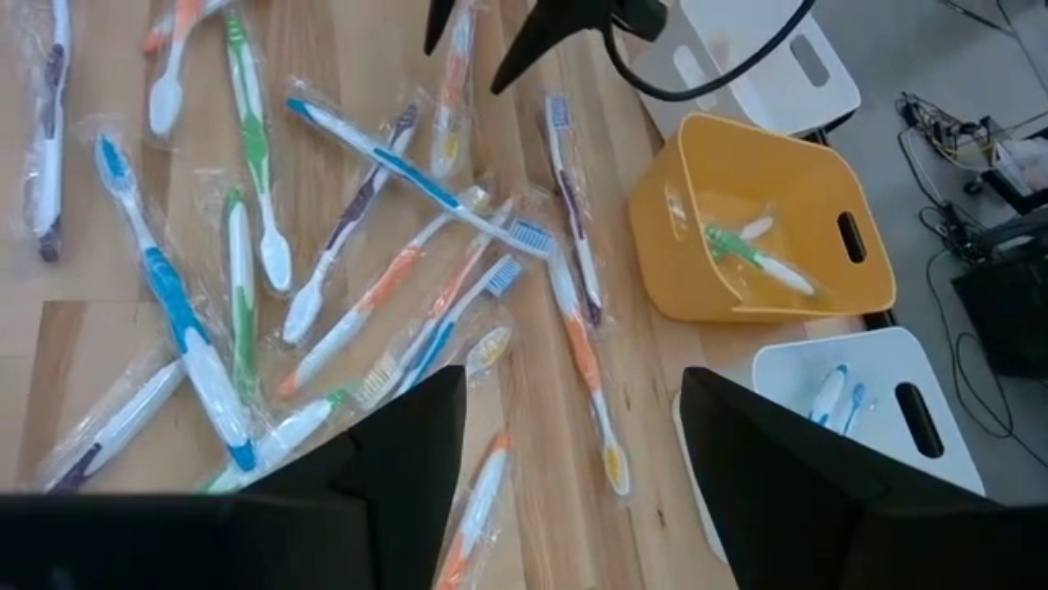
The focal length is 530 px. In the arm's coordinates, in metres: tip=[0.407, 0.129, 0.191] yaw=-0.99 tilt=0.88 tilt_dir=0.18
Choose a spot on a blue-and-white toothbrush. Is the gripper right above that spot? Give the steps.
Blue-and-white toothbrush: at (216, 392)
Going straight down, the gripper lands at: (379, 480)
Offset right in the picture ~ -0.081 m
Offset up in the picture ~ 0.032 m
Picture right, in the arm's axes = (cos(yaw), sin(yaw)) = (cos(-0.99), sin(-0.99)) = (0.549, -0.836)
Picture up, in the arm's axes = (-sin(yaw), cos(yaw)) = (0.836, 0.549)
Move = offset right * picture right + offset up * picture up = -0.081 * (0.549, -0.836) + 0.032 * (0.836, 0.549) = (-0.018, 0.085) m
New position = tip + move = (0.407, 0.129) + (-0.018, 0.085) = (0.389, 0.214) m
Distance to move = sqrt((-0.018)**2 + 0.085**2) = 0.087 m
Lined up (within 0.02 m)? 0.087 >= 0.02, so no
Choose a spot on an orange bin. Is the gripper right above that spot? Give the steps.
Orange bin: at (732, 172)
Going straight down, the gripper lands at: (379, 480)
Offset right in the picture ~ 0.259 m
Offset up in the picture ~ 0.255 m
Picture right, in the arm's axes = (cos(yaw), sin(yaw)) = (cos(-0.99), sin(-0.99)) = (0.549, -0.836)
Picture up, in the arm's axes = (-sin(yaw), cos(yaw)) = (0.836, 0.549)
Move = offset right * picture right + offset up * picture up = 0.259 * (0.549, -0.836) + 0.255 * (0.836, 0.549) = (0.355, -0.077) m
New position = tip + move = (0.407, 0.129) + (0.355, -0.077) = (0.762, 0.052) m
Distance to move = sqrt(0.355**2 + (-0.077)**2) = 0.363 m
Lined up (within 0.02 m)? 0.363 >= 0.02, so no
